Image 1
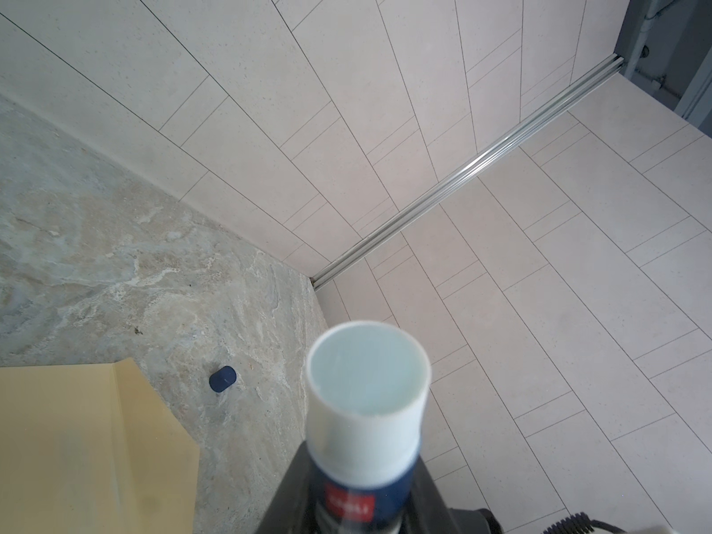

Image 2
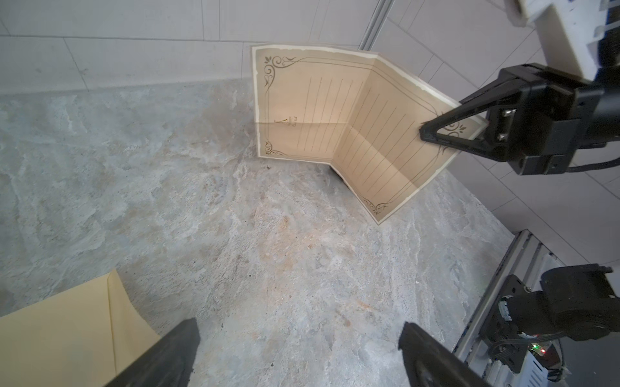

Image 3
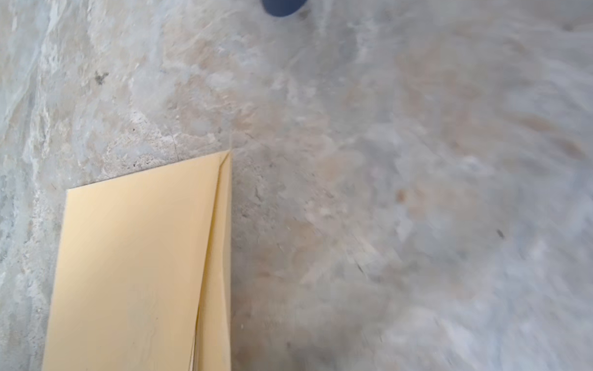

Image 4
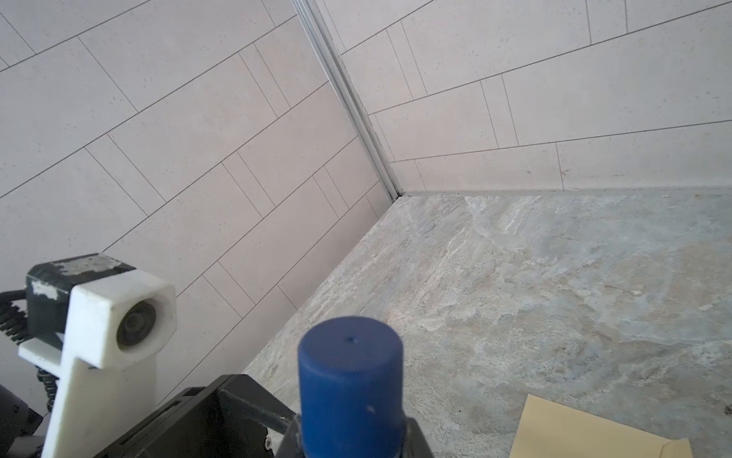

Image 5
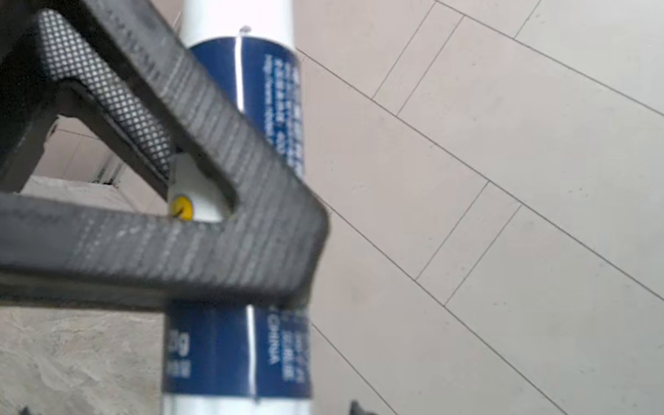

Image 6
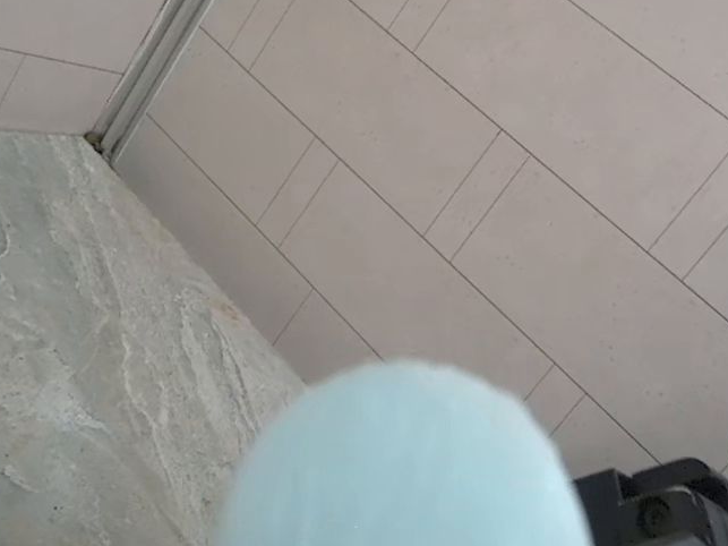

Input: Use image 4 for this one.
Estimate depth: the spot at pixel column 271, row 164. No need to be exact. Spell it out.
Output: Seventy centimetres
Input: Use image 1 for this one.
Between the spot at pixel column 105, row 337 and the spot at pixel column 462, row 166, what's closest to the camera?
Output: The spot at pixel column 105, row 337
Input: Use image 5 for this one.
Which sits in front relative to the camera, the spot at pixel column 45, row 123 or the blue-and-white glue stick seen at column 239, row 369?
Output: The blue-and-white glue stick seen at column 239, row 369
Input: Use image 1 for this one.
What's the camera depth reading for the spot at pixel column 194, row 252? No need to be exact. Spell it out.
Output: Fifty-one centimetres
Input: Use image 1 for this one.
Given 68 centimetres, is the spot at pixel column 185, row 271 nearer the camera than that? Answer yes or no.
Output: Yes
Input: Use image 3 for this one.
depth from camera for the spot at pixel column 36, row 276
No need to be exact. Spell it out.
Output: Seventeen centimetres
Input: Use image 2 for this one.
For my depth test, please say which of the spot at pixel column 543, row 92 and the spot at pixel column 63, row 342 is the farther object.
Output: The spot at pixel column 63, row 342
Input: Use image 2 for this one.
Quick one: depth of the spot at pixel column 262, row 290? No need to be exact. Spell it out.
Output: Thirty-two centimetres
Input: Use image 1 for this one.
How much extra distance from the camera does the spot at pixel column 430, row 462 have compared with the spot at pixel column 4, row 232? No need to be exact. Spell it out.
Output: Thirty-nine centimetres
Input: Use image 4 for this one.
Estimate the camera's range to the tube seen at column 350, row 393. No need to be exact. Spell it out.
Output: Six centimetres
